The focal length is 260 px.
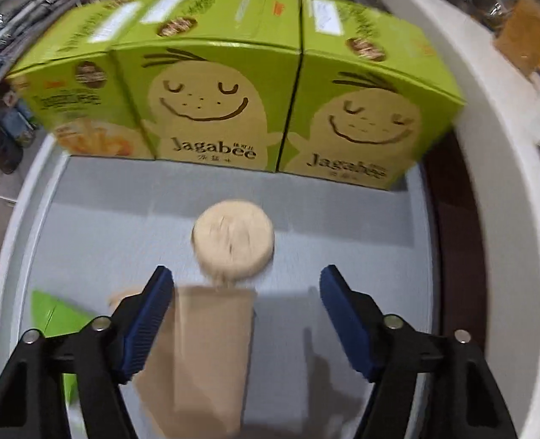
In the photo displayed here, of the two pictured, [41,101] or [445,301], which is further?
[445,301]

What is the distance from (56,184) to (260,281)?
20.5cm

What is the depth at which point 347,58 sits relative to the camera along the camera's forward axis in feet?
0.332

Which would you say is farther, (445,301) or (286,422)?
(445,301)

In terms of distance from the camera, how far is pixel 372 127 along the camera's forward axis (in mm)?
138

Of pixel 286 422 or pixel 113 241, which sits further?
pixel 113 241

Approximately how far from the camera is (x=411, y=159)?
159 millimetres

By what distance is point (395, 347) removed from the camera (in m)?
0.067

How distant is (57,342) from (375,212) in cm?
21.8

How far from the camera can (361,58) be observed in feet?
0.336

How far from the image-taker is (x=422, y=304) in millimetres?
177

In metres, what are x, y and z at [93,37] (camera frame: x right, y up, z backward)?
(-0.100, 0.106, -0.097)

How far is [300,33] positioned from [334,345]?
0.626 feet

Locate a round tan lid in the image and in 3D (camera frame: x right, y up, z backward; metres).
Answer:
[232, 240], at (-0.022, -0.012, -0.156)

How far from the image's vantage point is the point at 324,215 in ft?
0.644

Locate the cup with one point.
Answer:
[205, 358]

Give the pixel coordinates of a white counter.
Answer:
(515, 176)

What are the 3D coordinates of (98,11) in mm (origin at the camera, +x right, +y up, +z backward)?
(-121, 150, -110)

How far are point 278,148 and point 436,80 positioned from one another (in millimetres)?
110

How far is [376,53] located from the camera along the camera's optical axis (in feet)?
0.347
